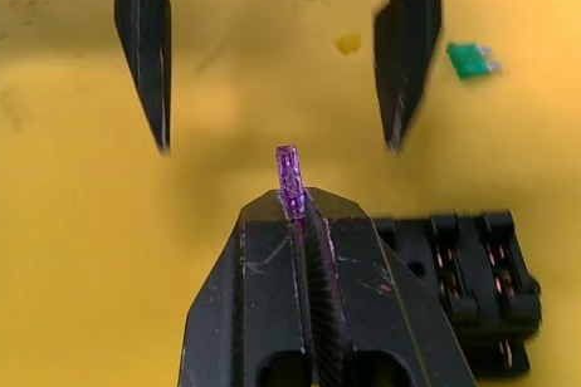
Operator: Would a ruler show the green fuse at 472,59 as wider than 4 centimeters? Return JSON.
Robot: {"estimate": false}
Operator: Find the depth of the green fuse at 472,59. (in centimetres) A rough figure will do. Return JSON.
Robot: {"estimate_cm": 20}
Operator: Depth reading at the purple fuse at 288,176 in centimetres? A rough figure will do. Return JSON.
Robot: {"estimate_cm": 10}
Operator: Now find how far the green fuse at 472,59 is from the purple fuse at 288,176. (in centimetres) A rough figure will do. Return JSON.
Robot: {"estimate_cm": 14}
